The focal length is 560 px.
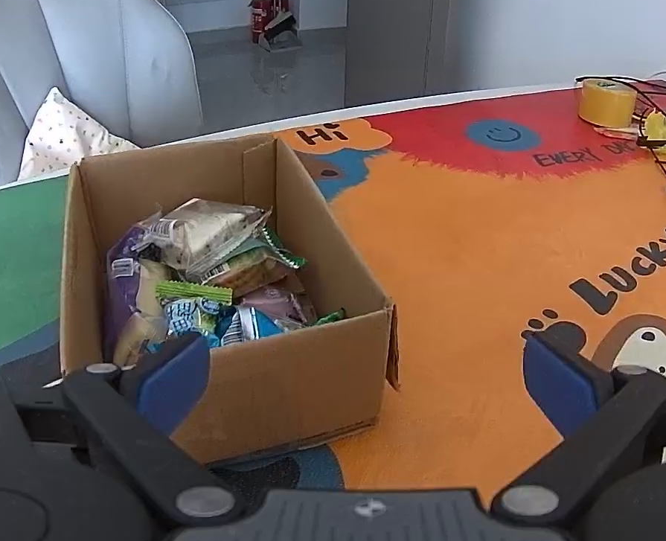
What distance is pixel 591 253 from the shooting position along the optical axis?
0.453m

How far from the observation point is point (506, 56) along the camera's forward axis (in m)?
1.395

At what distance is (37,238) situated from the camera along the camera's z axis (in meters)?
0.459

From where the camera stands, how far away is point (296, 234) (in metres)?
0.382

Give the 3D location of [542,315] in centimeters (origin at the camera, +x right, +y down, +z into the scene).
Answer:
(15.5, 3.6, 39.2)

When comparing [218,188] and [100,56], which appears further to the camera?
[100,56]

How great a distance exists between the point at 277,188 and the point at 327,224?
106mm

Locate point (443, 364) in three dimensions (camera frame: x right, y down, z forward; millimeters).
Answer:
(72, 63, 359)

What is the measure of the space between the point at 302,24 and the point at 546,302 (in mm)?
3403

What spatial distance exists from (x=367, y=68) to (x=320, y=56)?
122.8 cm

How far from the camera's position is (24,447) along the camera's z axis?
0.223 ft

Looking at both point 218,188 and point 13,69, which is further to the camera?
point 13,69

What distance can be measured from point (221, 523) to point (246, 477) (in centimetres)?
24.6

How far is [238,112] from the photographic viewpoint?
2438 millimetres

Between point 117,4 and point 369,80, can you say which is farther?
point 369,80

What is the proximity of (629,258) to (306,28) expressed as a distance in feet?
11.046

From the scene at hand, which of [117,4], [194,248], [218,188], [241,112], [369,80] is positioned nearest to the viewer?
[194,248]

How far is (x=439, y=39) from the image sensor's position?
4.815ft

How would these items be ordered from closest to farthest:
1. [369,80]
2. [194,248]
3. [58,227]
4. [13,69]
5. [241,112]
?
[194,248] < [58,227] < [13,69] < [369,80] < [241,112]

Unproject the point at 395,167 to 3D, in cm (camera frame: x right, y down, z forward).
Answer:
(6.5, -10.8, 57.3)

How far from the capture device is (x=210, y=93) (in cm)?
264.1

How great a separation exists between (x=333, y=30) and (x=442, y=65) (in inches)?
85.15

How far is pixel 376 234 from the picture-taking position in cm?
47.4
